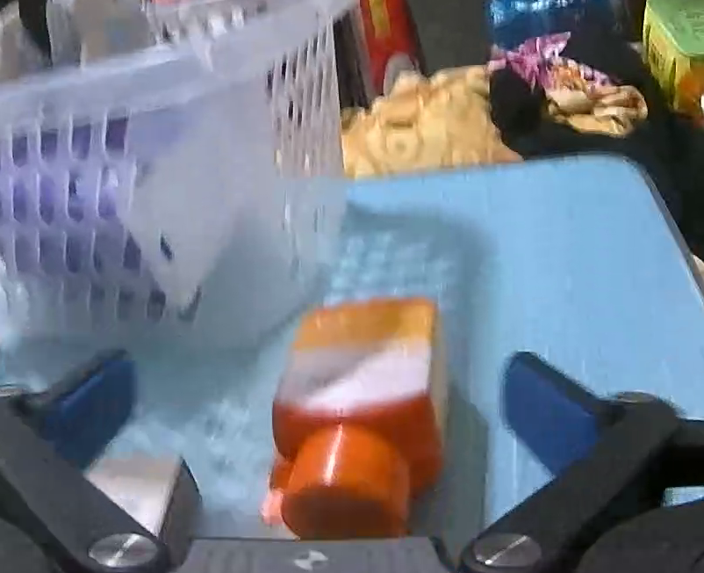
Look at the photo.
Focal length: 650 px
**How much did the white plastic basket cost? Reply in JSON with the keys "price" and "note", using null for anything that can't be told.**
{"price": null, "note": "The photo doesn't show what the basket cost, so I can't tell."}

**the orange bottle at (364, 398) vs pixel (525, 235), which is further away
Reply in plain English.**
Comparing how far the orange bottle at (364, 398) and pixel (525, 235) are from the camera, the farther is pixel (525, 235).

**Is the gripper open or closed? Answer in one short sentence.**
The gripper is open.

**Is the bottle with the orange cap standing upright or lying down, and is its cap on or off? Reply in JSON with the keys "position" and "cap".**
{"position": "lying down", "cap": "on"}

